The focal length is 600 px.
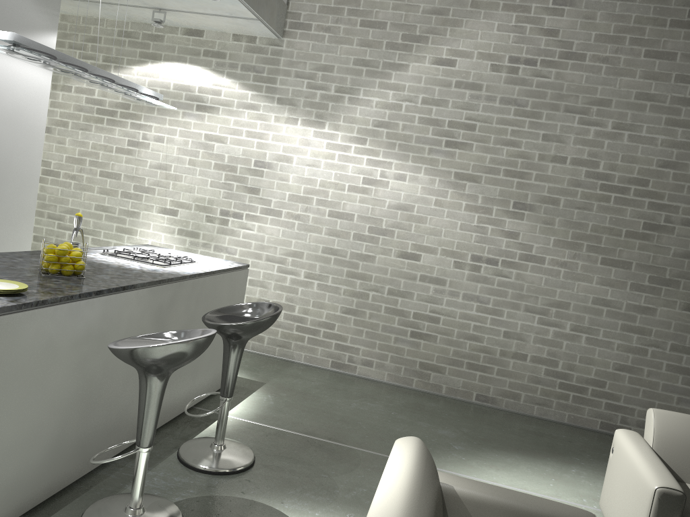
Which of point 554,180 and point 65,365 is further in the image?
point 554,180

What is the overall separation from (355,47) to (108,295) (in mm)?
3533

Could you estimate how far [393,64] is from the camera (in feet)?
17.7

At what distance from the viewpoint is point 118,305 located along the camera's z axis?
301cm

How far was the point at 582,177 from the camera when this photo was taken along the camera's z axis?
16.7 feet

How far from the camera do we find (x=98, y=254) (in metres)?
3.90

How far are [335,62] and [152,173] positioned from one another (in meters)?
2.11

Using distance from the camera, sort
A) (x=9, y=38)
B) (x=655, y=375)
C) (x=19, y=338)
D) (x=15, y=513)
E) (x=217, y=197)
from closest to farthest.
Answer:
(x=19, y=338) < (x=15, y=513) < (x=9, y=38) < (x=655, y=375) < (x=217, y=197)

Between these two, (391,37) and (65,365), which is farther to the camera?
(391,37)

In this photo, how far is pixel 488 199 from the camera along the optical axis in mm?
5273

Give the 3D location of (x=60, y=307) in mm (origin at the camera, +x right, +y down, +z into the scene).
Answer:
(-1226, 214, 2580)

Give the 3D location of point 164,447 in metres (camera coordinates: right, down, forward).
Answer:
(-1.05, 1.11, 3.49)

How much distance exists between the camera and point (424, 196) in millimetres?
5392

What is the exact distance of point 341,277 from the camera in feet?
18.4

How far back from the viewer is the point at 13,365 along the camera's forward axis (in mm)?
2366

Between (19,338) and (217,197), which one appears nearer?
(19,338)

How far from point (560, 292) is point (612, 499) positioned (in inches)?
84.7

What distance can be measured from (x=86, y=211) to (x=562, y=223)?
15.2 feet

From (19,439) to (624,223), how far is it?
4629 millimetres

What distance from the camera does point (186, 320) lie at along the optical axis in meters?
3.80

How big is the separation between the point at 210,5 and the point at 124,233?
2.43 m

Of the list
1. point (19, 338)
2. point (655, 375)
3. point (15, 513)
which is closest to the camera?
point (19, 338)

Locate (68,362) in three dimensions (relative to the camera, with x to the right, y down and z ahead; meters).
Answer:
(-1.25, 0.47, 2.70)
